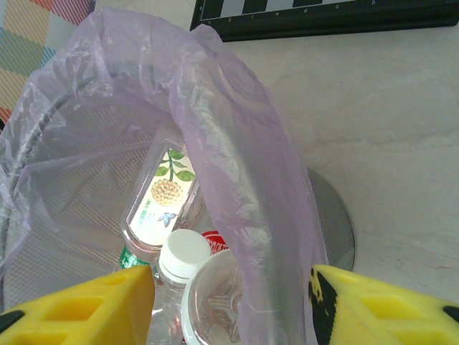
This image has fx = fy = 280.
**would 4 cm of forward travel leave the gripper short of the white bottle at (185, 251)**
yes

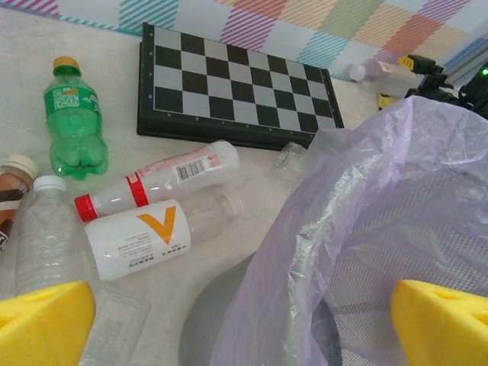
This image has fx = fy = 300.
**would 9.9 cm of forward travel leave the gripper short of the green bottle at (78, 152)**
yes

